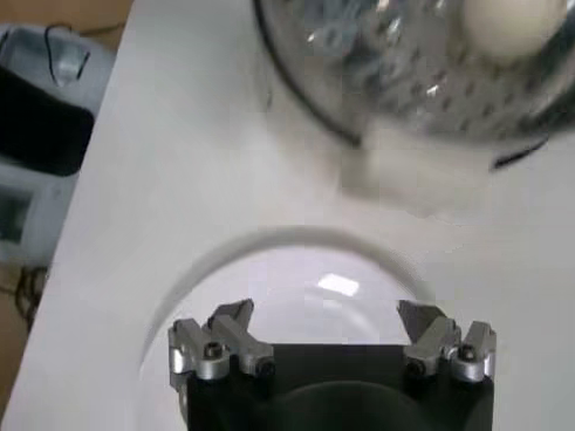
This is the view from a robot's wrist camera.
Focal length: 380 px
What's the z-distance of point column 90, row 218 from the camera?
37.1 cm
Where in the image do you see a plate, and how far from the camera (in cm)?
column 282, row 275, 37.0 cm
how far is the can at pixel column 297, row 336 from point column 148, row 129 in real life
I can't tell, because I don't see any can.
